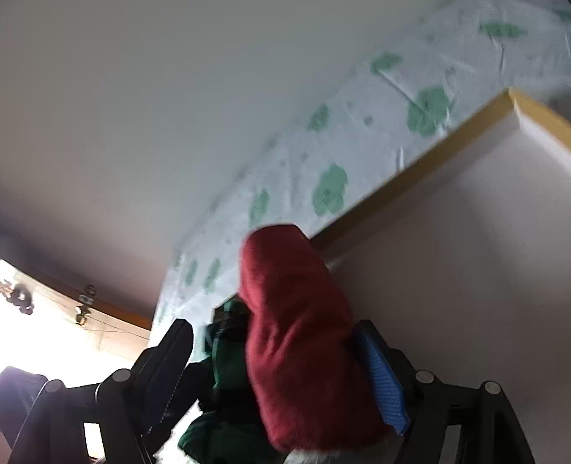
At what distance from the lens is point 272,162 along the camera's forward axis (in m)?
0.423

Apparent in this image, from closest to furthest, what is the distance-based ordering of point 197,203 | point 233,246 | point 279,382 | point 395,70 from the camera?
point 279,382
point 395,70
point 233,246
point 197,203

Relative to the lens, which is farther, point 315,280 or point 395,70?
point 395,70

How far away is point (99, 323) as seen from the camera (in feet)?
2.781

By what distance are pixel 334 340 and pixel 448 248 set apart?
85 millimetres

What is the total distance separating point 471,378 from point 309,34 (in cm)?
40.5

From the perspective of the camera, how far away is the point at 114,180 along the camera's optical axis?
49.6 cm

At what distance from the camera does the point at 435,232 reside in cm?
14.1

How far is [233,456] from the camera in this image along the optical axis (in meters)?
0.113

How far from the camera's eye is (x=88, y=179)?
0.486 metres

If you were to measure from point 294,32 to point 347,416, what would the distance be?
41.0 centimetres

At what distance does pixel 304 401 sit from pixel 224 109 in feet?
1.372

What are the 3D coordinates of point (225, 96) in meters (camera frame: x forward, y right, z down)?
(0.373, -0.092, -0.219)

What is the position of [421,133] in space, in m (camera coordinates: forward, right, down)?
(0.195, 0.118, -0.087)

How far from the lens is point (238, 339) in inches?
6.71

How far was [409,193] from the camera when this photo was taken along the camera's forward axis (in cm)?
15.9

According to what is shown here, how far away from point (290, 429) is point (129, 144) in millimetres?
529

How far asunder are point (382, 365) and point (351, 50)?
38.9cm

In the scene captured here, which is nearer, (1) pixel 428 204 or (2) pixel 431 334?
(2) pixel 431 334

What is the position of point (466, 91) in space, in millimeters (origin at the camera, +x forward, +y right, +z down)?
(163, 159, -127)

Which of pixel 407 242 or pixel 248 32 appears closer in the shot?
pixel 407 242

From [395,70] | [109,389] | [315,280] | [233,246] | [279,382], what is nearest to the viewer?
[109,389]

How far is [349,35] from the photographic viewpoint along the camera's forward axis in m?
0.287
